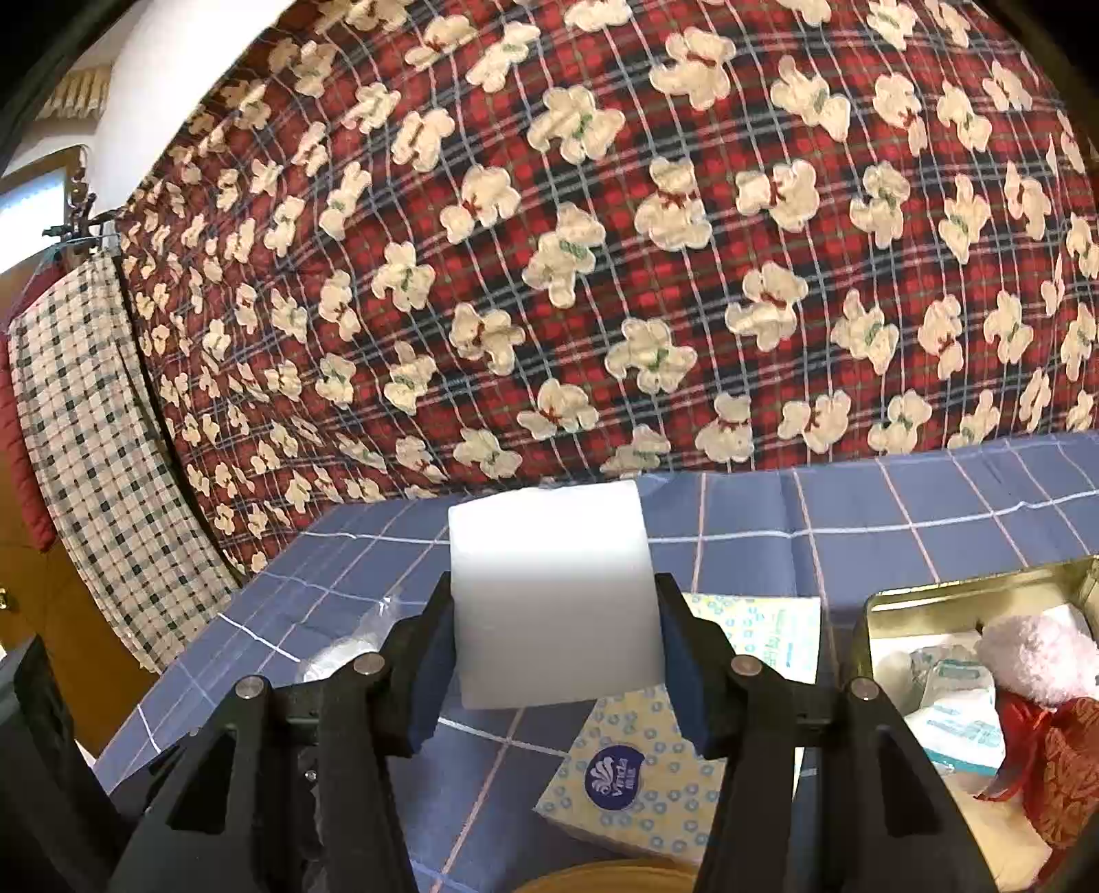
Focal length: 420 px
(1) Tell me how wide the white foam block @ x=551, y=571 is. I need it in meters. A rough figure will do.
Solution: I'd say 0.05 m.
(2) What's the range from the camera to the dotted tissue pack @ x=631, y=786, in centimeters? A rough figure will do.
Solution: 12 cm from the camera.
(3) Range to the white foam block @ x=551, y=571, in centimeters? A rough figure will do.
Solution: Somewhere near 10 cm.
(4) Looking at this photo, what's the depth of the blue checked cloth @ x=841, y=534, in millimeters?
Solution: The camera is 256 mm from the blue checked cloth @ x=841, y=534.
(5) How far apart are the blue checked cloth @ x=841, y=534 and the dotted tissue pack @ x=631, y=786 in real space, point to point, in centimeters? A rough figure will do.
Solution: Straight line: 24 cm.
